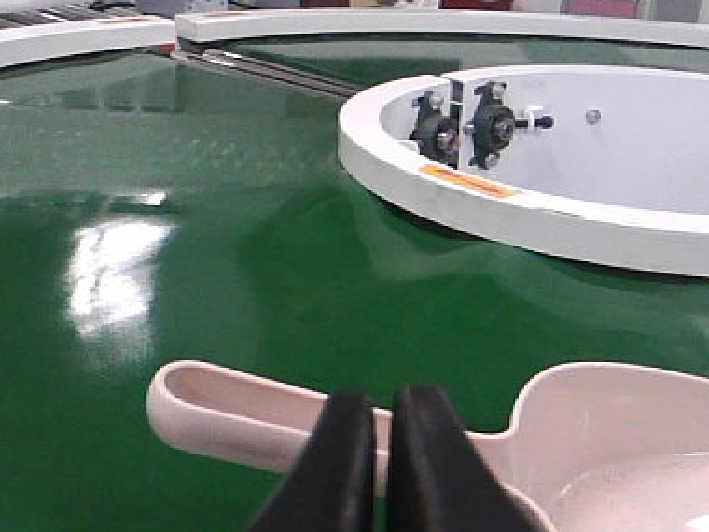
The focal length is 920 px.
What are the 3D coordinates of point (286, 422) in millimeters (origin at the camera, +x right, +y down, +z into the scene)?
(-22, 51, 307)

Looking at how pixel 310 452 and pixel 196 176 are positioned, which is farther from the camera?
pixel 196 176

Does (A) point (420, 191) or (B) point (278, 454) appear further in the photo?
(A) point (420, 191)

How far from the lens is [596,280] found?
61.6cm

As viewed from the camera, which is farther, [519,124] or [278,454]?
[519,124]

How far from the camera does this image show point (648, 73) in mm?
1139

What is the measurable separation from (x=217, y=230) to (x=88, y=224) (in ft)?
0.30

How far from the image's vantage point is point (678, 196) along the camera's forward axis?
3.747 ft

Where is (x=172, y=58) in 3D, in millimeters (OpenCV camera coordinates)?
(-256, -292, 1296)

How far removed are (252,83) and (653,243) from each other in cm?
67.7

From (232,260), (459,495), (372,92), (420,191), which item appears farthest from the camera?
(372,92)

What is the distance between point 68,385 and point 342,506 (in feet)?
1.32

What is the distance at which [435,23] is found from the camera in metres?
1.65

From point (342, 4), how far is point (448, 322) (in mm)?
1605

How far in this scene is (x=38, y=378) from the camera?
479 mm

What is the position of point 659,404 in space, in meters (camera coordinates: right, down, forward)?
(0.136, 0.062, 0.413)

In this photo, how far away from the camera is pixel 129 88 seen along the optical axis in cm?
110.0

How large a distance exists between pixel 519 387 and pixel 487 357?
0.03 m

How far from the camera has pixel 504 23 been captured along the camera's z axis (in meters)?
1.67

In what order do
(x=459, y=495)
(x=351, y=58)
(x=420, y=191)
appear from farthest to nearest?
(x=351, y=58) → (x=420, y=191) → (x=459, y=495)

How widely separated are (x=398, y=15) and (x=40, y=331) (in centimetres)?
123.8

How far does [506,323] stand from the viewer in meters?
0.56

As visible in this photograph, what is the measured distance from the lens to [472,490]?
9.8 cm
